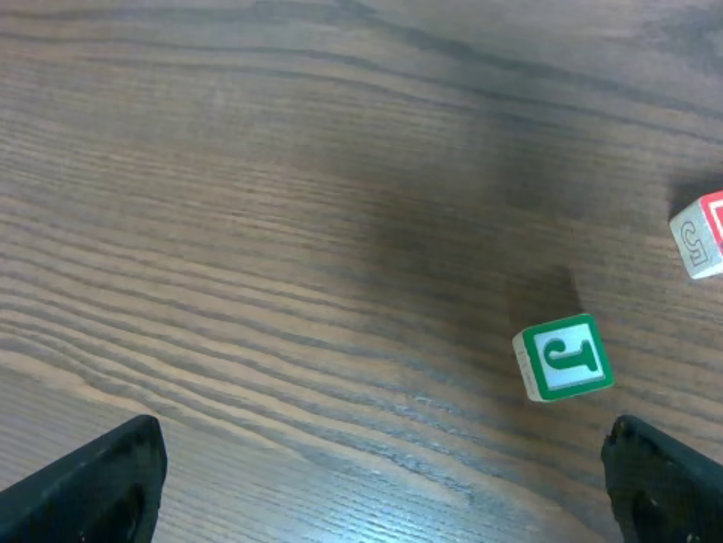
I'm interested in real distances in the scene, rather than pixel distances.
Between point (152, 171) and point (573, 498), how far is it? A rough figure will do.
271 mm
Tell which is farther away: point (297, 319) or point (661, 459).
point (297, 319)
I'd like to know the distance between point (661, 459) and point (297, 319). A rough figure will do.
190 mm
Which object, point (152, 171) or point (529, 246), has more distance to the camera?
point (152, 171)
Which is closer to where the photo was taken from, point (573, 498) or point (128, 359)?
point (573, 498)
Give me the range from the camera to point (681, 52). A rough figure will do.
245 mm
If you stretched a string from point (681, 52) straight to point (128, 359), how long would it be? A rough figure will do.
328 mm
